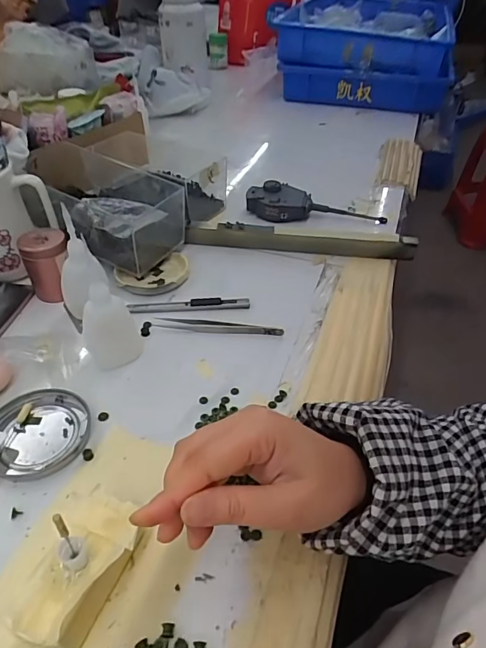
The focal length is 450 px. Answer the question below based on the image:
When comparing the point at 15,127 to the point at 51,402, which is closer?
the point at 51,402

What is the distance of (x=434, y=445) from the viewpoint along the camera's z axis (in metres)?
0.296

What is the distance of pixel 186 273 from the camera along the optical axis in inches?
19.66

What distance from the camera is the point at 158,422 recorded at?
1.196 ft

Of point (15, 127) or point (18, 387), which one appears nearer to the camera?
point (18, 387)

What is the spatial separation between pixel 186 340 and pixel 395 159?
525mm

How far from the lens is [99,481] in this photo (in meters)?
0.324

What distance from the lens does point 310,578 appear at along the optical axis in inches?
10.81

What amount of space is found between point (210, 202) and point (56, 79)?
34.8cm

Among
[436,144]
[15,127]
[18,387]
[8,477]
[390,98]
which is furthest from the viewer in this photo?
[436,144]

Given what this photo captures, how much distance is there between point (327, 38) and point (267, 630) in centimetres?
99.5

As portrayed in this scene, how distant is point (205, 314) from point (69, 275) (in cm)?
13.4

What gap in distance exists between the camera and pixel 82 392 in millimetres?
375

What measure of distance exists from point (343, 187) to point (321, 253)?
67.3 centimetres

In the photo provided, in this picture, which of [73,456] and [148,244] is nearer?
[73,456]

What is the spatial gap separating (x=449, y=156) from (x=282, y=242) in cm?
238.9

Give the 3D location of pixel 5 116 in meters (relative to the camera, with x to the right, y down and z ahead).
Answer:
(-0.310, -0.271, 0.603)

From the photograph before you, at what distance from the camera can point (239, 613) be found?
26.1cm

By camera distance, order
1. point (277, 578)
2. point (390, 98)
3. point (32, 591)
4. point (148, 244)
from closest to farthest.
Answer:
point (32, 591), point (277, 578), point (148, 244), point (390, 98)

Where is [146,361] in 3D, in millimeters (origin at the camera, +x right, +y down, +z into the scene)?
(-88, 35, 412)

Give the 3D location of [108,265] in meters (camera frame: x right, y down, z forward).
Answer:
(-0.150, -0.065, 0.507)

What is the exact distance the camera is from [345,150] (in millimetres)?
1042

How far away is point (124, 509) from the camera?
10.83 inches
